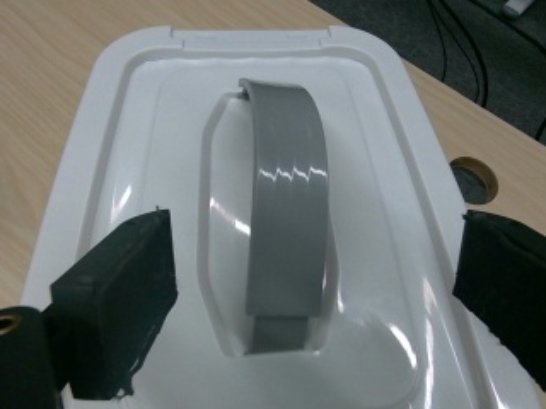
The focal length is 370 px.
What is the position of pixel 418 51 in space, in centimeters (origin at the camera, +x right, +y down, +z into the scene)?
(50.5, -52.9, 126.1)

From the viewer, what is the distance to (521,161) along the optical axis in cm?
34.3

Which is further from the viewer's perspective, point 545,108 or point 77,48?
point 545,108

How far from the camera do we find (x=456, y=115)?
363 millimetres

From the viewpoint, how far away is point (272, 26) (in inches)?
15.73

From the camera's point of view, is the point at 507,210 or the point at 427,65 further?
the point at 427,65

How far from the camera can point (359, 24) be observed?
4.263 ft

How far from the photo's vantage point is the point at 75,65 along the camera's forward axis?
0.364 metres

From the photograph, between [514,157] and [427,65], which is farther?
[427,65]

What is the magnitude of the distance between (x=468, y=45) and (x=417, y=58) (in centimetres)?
21.3

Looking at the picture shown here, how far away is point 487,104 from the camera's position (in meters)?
1.175

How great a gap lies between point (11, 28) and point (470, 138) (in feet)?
1.543

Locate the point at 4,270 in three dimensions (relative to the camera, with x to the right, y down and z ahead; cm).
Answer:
(-20.3, 5.0, 28.5)

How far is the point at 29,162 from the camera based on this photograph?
0.321 metres

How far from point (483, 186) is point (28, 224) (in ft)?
1.296

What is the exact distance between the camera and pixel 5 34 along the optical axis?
1.233 feet

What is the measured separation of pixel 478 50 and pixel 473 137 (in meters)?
1.160
